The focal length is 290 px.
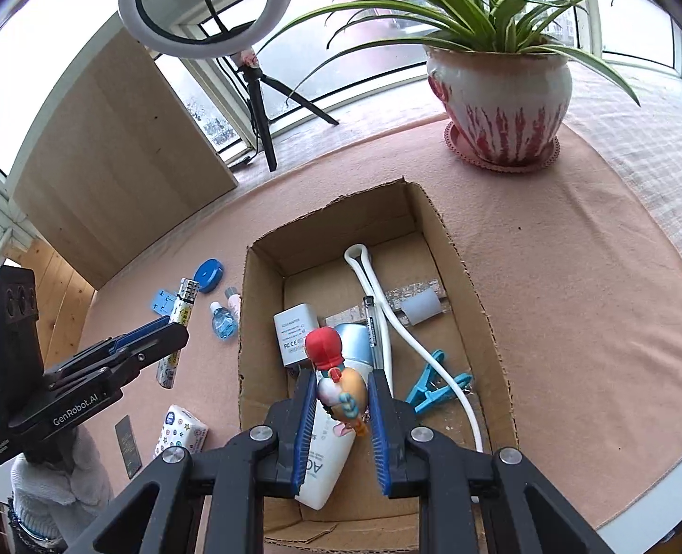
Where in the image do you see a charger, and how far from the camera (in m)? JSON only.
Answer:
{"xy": [293, 334], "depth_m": 0.238}

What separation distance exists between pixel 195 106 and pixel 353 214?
0.50m

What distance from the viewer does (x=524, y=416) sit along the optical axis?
162 millimetres

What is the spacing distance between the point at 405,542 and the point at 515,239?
0.846 feet

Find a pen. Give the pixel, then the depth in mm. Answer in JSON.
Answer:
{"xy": [370, 325], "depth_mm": 210}

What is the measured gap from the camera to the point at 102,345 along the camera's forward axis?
0.16m

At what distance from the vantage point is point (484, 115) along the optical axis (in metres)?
0.22

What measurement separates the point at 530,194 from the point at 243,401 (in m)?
0.33

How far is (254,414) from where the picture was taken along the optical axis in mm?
192

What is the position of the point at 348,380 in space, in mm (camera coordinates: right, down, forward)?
(3, 43, 115)

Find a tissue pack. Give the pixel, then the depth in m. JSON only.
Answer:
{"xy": [182, 431], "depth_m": 0.234}

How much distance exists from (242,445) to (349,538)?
132 millimetres

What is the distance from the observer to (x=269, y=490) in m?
0.06

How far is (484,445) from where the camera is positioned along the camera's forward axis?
0.518 ft

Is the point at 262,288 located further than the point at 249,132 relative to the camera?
No

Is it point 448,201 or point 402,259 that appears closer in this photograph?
point 402,259

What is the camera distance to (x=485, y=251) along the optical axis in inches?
9.63

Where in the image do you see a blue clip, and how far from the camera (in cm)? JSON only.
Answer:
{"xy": [424, 400], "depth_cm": 18.5}

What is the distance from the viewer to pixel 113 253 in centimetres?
54.9

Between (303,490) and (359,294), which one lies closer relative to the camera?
(303,490)

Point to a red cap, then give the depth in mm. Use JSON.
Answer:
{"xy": [325, 348], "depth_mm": 116}

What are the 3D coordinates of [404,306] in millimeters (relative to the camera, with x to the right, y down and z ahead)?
(51, 23, 228)

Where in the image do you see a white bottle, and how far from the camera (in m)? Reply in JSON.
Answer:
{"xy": [326, 471], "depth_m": 0.164}
